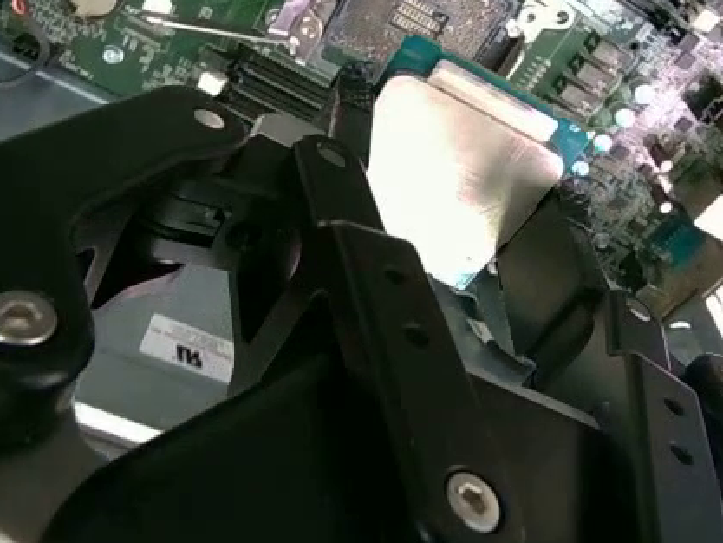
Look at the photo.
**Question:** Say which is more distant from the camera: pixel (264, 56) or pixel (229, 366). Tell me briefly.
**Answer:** Probably pixel (264, 56).

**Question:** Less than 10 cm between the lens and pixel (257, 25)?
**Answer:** No

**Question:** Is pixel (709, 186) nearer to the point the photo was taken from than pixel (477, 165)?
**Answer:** No

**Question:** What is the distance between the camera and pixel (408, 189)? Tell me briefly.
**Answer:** Roughly 14.8 cm.

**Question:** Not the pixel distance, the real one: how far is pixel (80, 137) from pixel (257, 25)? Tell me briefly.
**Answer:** roughly 19.3 cm

